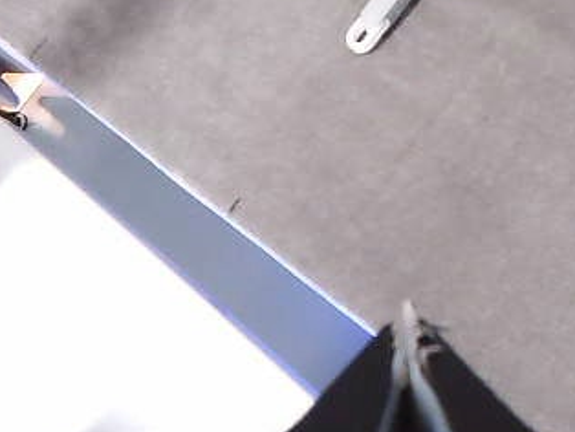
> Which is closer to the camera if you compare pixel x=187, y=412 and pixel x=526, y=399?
Pixel x=526, y=399
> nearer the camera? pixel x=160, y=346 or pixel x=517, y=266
Pixel x=517, y=266
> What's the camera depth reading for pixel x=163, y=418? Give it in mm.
446 millimetres
